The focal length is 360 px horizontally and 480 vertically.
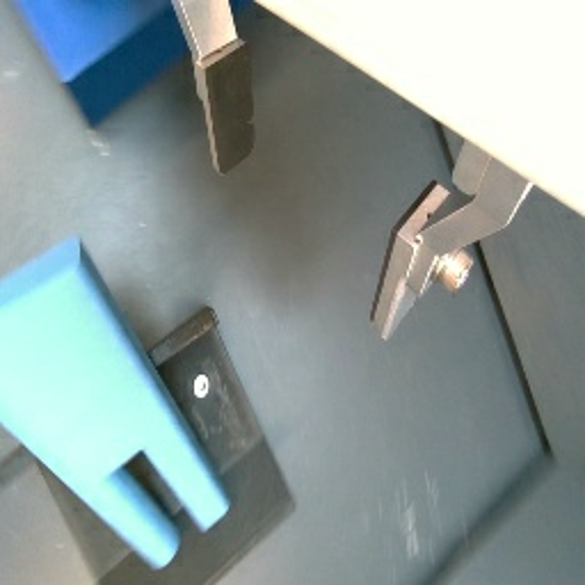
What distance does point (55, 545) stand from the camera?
214mm

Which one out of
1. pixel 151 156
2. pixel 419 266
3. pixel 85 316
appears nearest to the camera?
pixel 419 266

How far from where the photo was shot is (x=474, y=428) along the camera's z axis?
11.53 inches

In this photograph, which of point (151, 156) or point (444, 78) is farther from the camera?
point (151, 156)

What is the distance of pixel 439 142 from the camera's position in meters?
0.288

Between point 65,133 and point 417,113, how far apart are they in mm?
252

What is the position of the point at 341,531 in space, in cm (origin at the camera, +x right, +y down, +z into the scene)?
(4.1, 13.2, 26.2)

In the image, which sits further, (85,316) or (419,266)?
(85,316)

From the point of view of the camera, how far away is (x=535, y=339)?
0.936 feet

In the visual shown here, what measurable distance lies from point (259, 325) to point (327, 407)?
68 millimetres

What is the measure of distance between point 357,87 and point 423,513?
0.833 feet

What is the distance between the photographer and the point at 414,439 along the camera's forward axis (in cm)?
27.8

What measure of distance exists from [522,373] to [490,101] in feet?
1.011

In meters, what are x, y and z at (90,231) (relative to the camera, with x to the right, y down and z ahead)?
(-0.122, -0.028, 0.222)

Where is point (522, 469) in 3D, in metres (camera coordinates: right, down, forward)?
(0.204, 0.115, 0.305)

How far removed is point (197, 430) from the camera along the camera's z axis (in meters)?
0.229

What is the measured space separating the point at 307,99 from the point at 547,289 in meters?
0.214

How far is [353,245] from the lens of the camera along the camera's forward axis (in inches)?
10.52

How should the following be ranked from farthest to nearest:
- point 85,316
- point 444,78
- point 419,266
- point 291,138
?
point 291,138 → point 85,316 → point 419,266 → point 444,78

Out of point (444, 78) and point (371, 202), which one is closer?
point (444, 78)

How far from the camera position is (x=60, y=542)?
215 mm

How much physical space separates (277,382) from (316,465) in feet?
0.178

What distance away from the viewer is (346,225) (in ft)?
0.873
